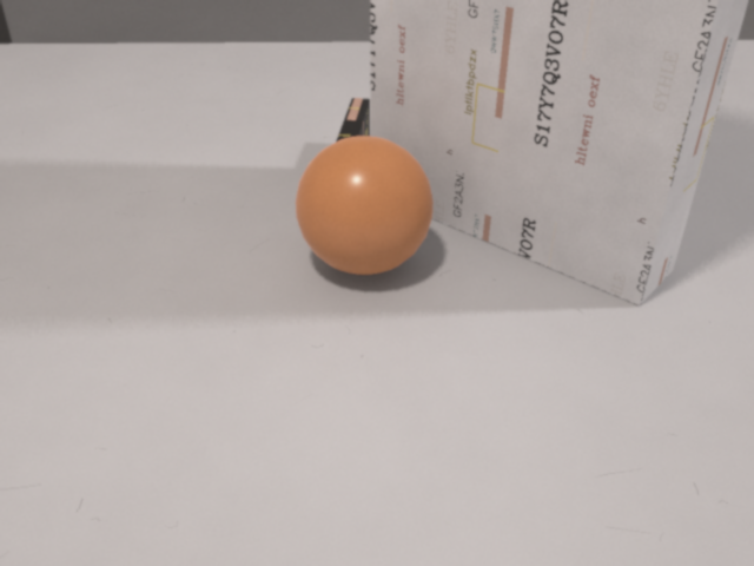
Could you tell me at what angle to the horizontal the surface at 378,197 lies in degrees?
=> 54
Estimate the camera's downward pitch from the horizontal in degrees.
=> 35
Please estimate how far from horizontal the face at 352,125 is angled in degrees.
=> 1
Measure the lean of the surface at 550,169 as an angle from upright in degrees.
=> 0
